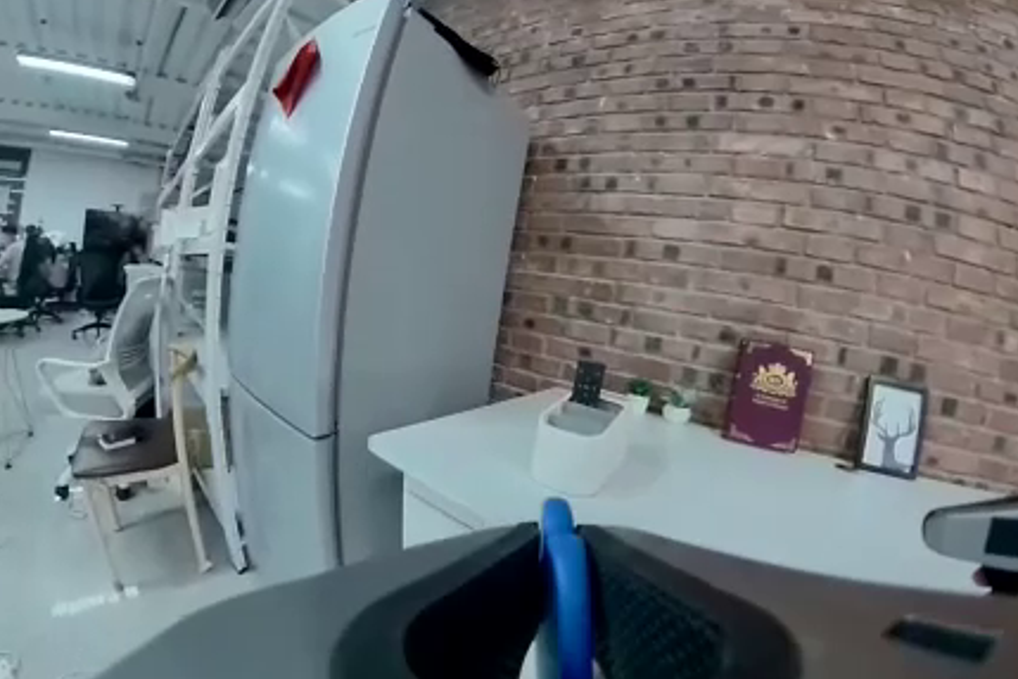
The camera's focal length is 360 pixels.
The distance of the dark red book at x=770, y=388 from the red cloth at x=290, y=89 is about 121.6 cm.
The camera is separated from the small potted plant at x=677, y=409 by 79.6 cm.
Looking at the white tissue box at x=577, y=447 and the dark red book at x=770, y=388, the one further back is the dark red book.
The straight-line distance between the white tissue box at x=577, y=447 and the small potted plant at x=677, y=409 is 44.6 cm.
